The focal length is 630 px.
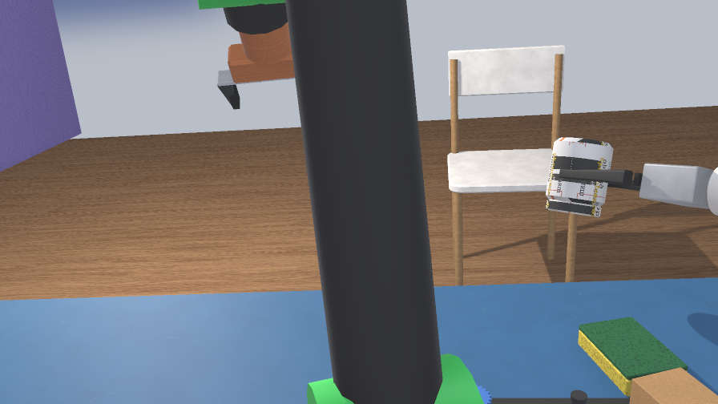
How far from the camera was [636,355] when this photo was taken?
68.9 cm

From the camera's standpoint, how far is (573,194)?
0.832m

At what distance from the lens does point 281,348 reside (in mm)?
798

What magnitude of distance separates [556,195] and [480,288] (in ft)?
0.568

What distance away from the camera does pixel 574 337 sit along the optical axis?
779 mm

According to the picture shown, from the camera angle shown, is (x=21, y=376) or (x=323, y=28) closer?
(x=323, y=28)

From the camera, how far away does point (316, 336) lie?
819 mm

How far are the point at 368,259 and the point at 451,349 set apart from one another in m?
0.424

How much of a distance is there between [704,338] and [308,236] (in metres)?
2.307

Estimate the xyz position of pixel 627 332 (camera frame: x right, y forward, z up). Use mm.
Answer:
(311, 732, -151)

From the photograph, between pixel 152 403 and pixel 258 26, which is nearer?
pixel 258 26

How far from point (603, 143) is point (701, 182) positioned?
0.164 metres

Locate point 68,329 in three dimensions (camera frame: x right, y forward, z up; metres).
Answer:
(-0.403, 0.878, -0.176)

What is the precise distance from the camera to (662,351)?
693 mm

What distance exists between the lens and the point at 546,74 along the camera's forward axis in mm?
2337

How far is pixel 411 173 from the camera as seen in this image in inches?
15.34

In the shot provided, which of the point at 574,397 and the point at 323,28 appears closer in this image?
the point at 323,28
